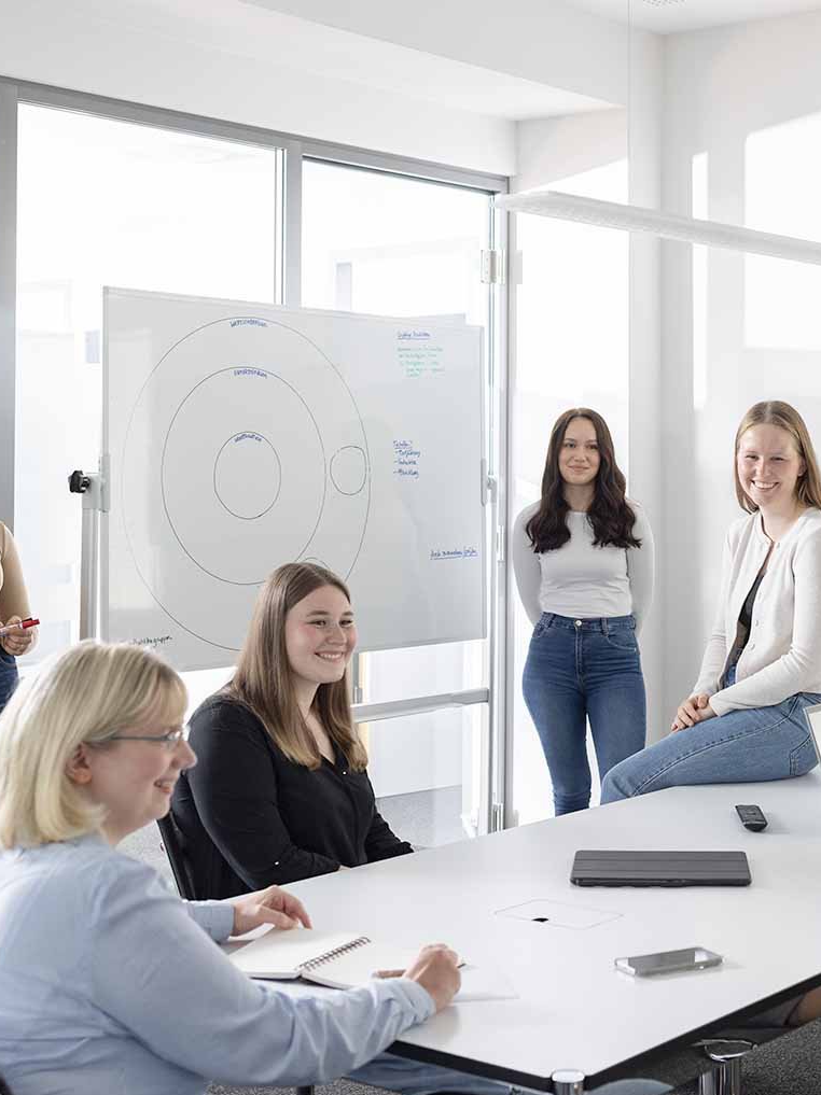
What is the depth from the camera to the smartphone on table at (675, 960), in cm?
209.4
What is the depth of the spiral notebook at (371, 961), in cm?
209.6
